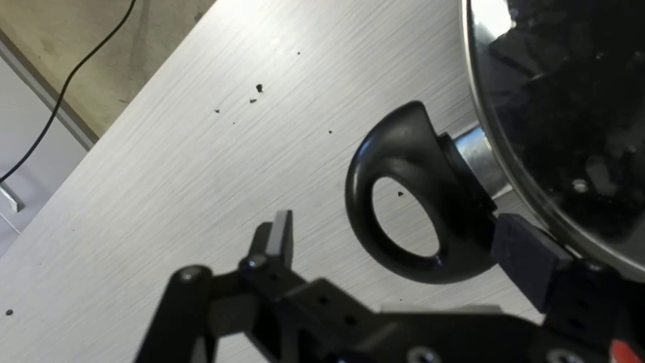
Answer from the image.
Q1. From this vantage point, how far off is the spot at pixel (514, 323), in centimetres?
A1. 9.3 cm

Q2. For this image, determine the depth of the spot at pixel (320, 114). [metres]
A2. 0.271 m

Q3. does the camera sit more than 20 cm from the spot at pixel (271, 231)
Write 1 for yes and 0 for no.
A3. 0

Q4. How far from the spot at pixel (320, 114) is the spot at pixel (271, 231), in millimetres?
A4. 151 mm

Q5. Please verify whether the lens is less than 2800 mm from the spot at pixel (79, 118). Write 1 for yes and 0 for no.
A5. 1

